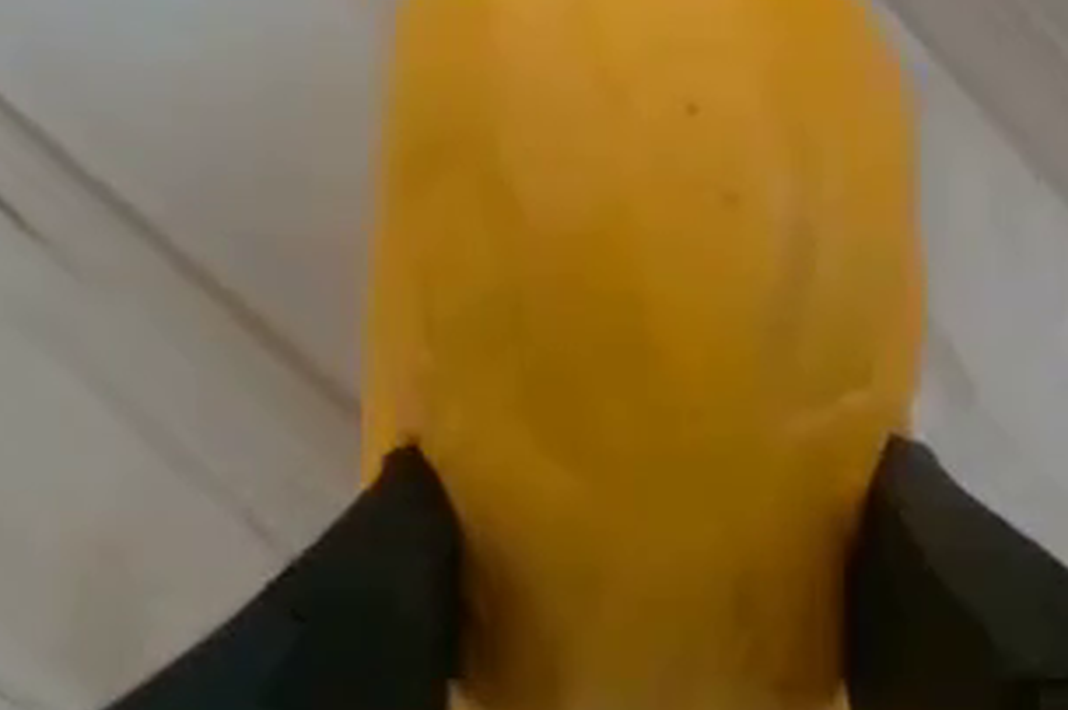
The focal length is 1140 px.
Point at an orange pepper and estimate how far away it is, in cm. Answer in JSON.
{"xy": [642, 302], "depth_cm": 8.9}
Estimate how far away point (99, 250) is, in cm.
13.0
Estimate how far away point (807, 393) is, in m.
0.092
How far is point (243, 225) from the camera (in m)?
0.131
